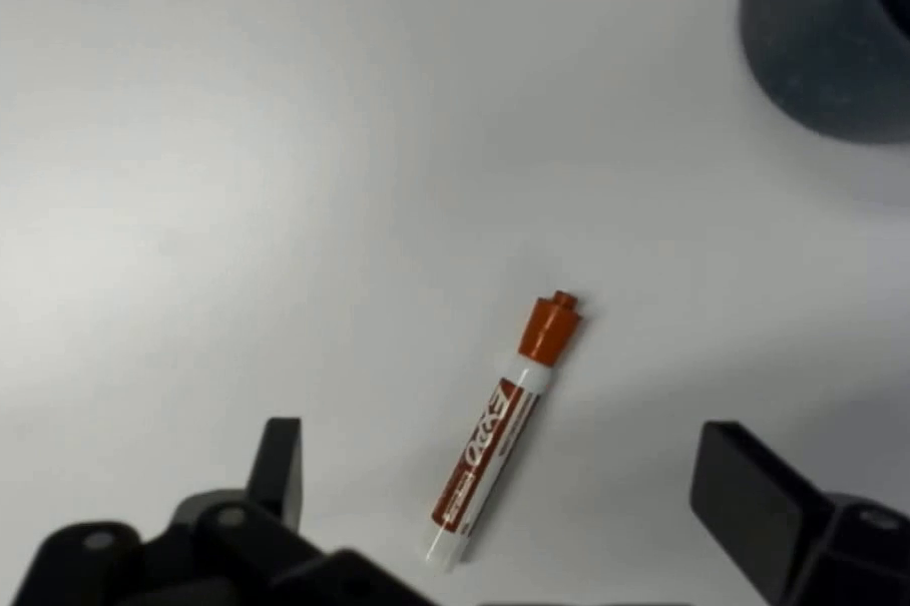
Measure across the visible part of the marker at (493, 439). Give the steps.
Actual span ≈ 12.1 cm
Opposite edges: (431, 565), (567, 293)
Apparent span = √((567 − 431)² + (565 − 293)²) = 304 px
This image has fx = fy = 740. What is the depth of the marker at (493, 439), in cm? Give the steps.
Depth = focal length × actual span ÷ apparent span = 740 × 12.1 ÷ 304 = 29.5 cm
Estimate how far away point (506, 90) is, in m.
0.279
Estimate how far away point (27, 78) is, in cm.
30.5
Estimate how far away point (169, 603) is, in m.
0.112
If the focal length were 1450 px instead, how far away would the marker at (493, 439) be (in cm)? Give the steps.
Depth = focal length × actual span ÷ apparent span = 1450 × 12.1 ÷ 304 = 57.7 cm
